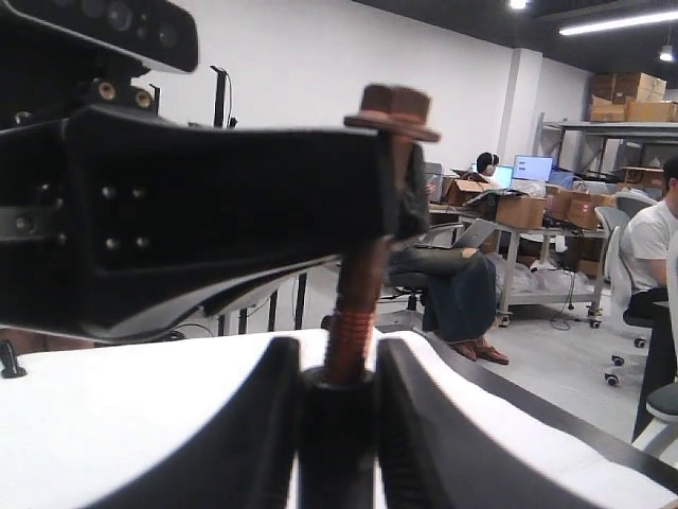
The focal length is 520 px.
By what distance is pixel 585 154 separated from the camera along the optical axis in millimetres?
6299

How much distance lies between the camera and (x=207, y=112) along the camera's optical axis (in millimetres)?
4067

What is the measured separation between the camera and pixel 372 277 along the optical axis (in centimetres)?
10.4

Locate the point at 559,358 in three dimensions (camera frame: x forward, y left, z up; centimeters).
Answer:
(305.3, -128.9, -74.7)

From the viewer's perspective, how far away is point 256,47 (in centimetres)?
466.3

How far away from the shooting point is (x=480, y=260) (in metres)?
2.695

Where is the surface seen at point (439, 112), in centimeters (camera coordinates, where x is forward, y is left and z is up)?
(568.8, -109.4, 128.9)

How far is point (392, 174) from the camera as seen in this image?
0.102 metres

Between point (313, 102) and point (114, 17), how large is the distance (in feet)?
16.318

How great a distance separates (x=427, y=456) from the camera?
72mm

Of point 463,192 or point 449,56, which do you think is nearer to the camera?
point 463,192

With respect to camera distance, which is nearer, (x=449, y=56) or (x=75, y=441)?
(x=75, y=441)

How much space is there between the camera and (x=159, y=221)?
4.61 inches

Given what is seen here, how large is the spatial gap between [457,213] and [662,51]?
3.855 m

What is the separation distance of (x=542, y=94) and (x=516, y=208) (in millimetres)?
3317

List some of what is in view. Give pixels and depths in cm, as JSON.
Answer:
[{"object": "black sleeve", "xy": [338, 428], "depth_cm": 10.1}]

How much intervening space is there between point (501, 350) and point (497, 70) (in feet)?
12.801

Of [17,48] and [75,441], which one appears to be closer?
[17,48]
